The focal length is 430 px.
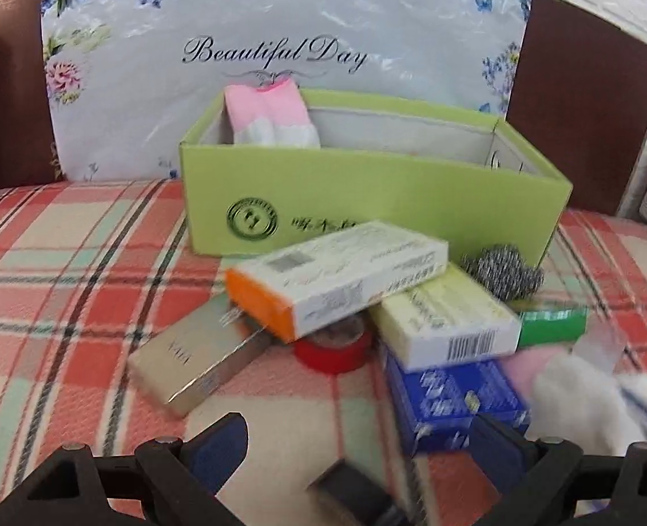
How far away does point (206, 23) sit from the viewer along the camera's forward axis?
0.346 m

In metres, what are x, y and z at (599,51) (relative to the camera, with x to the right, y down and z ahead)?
(0.297, -0.249, 0.359)

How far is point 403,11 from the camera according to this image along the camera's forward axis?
1.143 feet

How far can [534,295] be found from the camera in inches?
12.34

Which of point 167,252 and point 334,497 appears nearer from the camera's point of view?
point 334,497

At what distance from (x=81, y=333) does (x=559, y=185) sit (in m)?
0.346

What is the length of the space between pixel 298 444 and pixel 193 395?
0.197 ft

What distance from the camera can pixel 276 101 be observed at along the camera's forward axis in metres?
0.379

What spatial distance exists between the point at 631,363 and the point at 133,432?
1.141 feet

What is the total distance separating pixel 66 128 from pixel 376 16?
0.335 metres

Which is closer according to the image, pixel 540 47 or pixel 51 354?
pixel 51 354

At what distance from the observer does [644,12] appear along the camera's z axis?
1.112 feet

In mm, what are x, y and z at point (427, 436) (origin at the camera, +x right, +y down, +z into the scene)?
(44, 73, 166)

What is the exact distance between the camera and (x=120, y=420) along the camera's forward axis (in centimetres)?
19.9

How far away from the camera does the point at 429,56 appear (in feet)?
1.227

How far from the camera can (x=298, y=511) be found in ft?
0.552

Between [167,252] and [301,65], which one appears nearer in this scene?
[167,252]

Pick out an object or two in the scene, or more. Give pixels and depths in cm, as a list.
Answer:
- open green box (375,202): 28.7 cm
- orange-and-white carton (341,271): 22.0 cm
- yellow carton (444,317): 20.9 cm
- blue carton (449,397): 18.1 cm
- steel scourer (504,268): 27.6 cm
- gold box (198,351): 21.5 cm
